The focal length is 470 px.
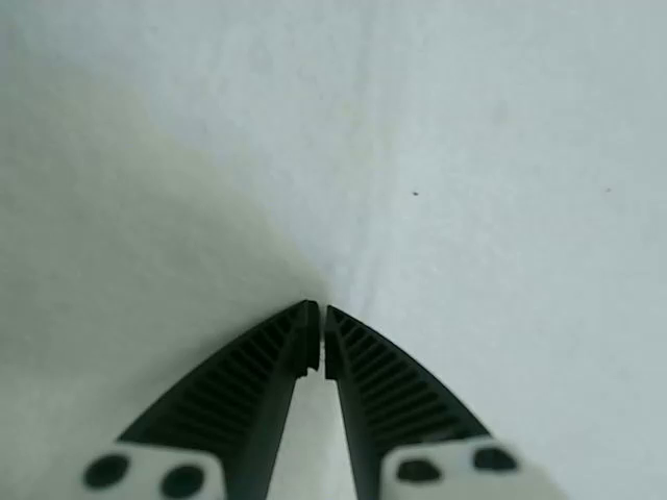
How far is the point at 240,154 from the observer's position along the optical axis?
0.11m

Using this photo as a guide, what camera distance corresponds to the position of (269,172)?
112 mm

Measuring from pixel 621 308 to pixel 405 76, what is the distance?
93 millimetres

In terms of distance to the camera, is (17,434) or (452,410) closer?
(452,410)

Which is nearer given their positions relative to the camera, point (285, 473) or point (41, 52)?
point (41, 52)

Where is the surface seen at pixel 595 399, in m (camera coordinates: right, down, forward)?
(0.077, 0.046, 0.144)

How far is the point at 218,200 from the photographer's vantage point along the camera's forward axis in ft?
0.36

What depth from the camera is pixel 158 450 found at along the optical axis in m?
0.08

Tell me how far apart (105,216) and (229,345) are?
0.133ft

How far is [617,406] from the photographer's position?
146mm

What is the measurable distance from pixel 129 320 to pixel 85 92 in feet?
0.17

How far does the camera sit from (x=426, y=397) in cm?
9.3

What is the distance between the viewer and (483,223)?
0.412 feet

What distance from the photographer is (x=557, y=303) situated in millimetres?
135

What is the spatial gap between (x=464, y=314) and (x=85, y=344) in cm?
9.6

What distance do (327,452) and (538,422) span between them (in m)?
0.06

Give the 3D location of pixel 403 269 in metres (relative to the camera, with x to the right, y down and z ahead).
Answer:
(0.016, 0.005, 0.124)

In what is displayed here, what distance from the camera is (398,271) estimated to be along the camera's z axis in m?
0.12

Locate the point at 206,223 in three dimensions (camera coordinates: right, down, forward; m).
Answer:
(-0.033, -0.006, 0.112)

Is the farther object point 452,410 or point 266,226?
point 266,226

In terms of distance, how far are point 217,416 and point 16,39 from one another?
88mm
